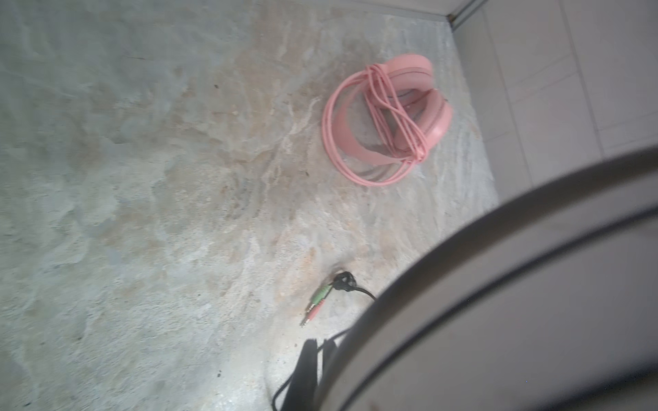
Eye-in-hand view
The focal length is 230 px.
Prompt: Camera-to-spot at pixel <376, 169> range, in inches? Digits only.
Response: 16.8

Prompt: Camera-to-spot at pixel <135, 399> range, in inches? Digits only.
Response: 9.6

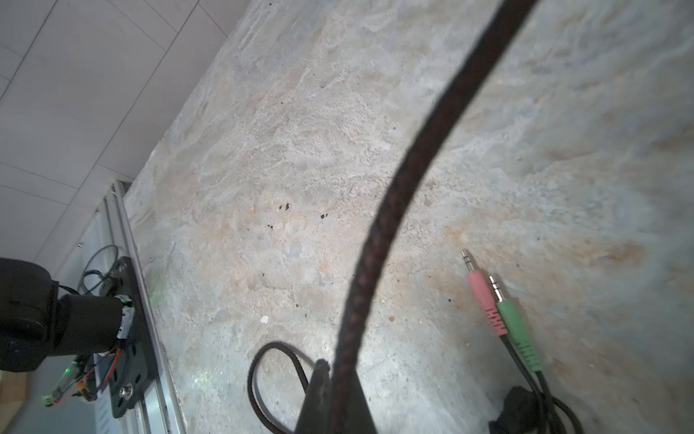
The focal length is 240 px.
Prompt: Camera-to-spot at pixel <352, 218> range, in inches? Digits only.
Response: 8.1

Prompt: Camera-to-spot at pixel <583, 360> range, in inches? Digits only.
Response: 4.7

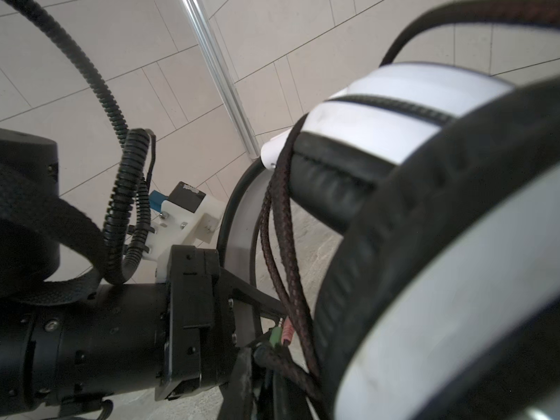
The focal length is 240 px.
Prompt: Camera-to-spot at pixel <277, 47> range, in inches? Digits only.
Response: 20.0

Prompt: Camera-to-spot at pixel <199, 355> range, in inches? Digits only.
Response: 4.3

